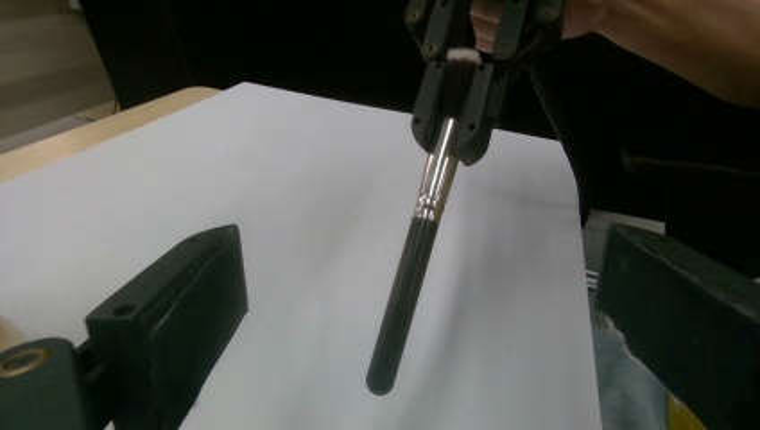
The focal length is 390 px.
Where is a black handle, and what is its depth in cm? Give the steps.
Pixel: (420, 237)
Endpoints: (376, 392), (425, 221)
Size in pixels = sqrt((425 - 376)^2 + (392 - 221)^2) = 178 px
Real size: about 7.1 cm
Depth = focal length * real size / size in pixels = 390 * 7.1 / 178 = 15.6 cm
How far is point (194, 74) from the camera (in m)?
1.347
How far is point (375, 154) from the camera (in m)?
0.443
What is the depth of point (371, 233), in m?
0.327
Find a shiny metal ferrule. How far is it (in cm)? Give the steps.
Pixel: (441, 163)
Endpoints: (425, 218), (455, 120)
Size in pixels = sqrt((455 - 425)^2 + (218 - 120)^2) = 102 px
Real size: about 4.5 cm
Depth = focal length * real size / size in pixels = 390 * 4.5 / 102 = 17.2 cm
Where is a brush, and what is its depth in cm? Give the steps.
Pixel: (463, 58)
Endpoints: (380, 395), (467, 49)
Size in pixels = sqrt((467 - 380)^2 + (395 - 49)^2) = 357 px
Real size: about 14.8 cm
Depth = focal length * real size / size in pixels = 390 * 14.8 / 357 = 16.2 cm
